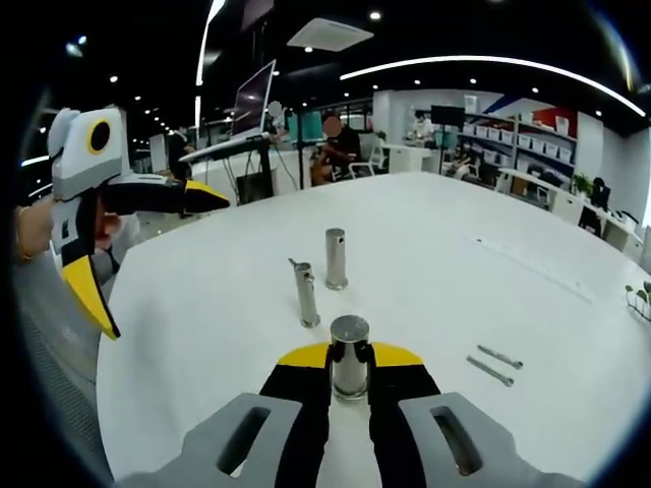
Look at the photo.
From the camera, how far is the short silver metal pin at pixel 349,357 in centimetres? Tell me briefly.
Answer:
10.3 cm.
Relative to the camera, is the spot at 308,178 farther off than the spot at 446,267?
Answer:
Yes
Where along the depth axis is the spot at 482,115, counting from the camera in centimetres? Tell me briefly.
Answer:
Roughly 344.3 cm.
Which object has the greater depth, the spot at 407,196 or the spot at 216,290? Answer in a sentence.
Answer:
I'd go with the spot at 407,196.
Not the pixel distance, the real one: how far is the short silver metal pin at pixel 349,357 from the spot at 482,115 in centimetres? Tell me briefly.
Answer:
About 565.1 cm.
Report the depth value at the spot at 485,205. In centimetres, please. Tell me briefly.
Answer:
51.4 cm or so.
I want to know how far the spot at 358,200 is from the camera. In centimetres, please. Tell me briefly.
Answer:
Roughly 50.3 cm.
